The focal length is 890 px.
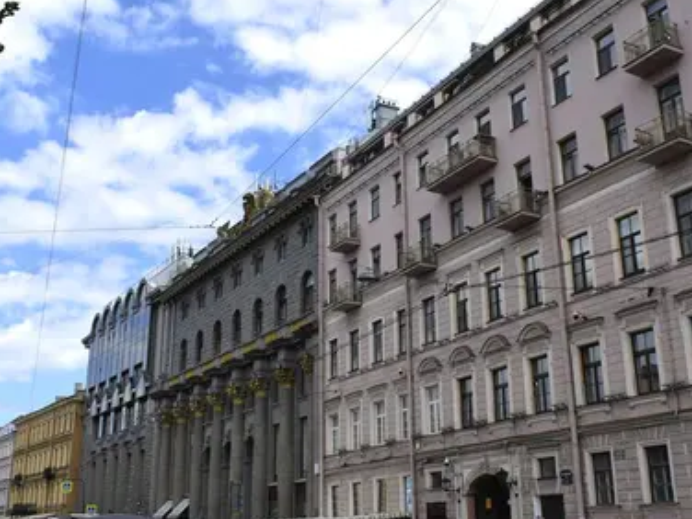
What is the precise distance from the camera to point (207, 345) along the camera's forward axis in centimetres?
6277

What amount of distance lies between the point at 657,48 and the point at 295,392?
95.7ft

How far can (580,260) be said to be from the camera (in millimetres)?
29330

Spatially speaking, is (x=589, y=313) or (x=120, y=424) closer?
(x=589, y=313)

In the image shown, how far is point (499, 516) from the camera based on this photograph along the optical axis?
106 ft

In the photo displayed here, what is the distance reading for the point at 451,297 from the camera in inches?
1404

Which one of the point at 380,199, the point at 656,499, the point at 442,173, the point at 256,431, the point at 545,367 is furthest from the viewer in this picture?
the point at 256,431

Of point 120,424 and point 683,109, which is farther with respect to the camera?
point 120,424

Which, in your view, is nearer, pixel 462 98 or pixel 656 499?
pixel 656 499

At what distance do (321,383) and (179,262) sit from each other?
34868mm

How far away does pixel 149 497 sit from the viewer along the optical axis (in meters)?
67.7

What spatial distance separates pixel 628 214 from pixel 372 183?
56.9ft

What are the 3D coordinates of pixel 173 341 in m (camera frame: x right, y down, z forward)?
(-13.18, 6.27, 69.31)

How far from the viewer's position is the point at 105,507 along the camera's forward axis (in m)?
77.3

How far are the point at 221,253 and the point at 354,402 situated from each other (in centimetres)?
2197

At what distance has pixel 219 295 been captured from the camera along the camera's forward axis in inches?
2445

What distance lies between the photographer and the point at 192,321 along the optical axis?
6629cm

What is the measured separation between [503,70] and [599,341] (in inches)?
469

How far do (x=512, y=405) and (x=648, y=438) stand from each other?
6.28 meters

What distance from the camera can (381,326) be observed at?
4050 centimetres

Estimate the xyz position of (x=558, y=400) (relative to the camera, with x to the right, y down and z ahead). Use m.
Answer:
(7.03, 4.65, 29.24)

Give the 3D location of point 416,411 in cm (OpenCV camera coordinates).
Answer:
(293, 625, 3677)

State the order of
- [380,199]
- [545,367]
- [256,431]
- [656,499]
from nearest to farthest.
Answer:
[656,499] → [545,367] → [380,199] → [256,431]
